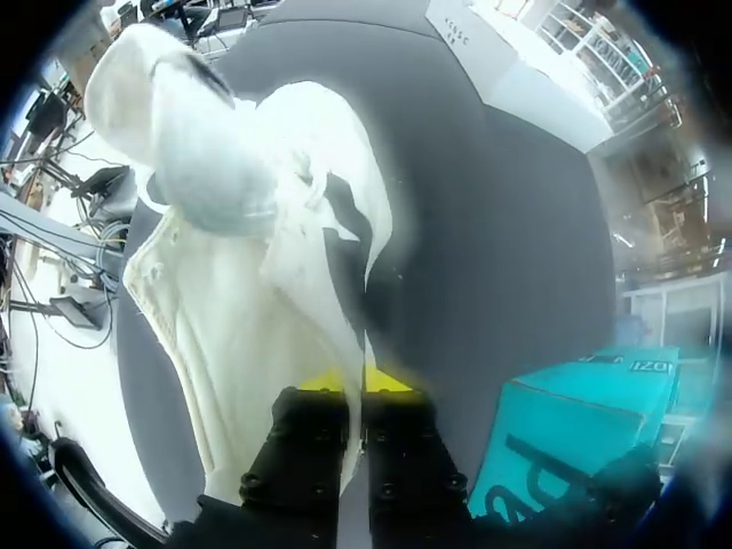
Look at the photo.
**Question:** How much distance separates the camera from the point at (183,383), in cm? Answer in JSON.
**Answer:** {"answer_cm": 13.8}

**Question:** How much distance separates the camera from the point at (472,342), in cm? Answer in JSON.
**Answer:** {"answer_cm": 19.0}

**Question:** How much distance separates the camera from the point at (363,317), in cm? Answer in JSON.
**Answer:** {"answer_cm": 18.2}

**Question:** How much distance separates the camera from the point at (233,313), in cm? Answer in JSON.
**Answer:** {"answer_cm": 15.0}

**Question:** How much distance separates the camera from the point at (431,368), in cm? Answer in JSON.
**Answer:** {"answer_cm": 18.3}

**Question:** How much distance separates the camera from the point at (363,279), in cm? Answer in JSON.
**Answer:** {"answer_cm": 18.6}

